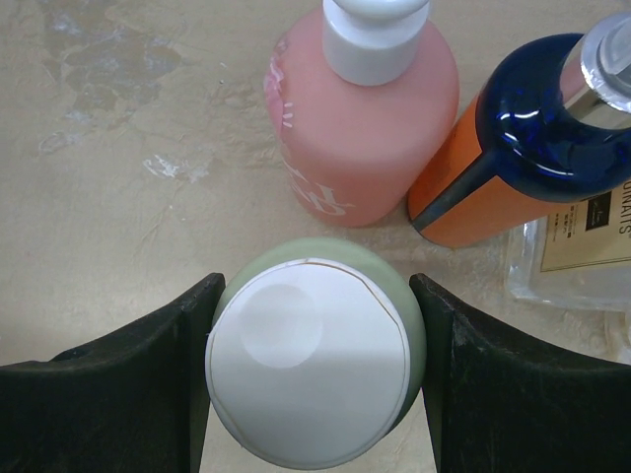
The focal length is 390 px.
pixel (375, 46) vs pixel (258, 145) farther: Pixel (258, 145).
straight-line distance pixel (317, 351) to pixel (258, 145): 7.7 inches.
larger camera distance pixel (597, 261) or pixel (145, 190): Pixel (145, 190).
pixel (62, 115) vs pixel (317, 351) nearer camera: Pixel (317, 351).
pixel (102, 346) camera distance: 3.3 inches.
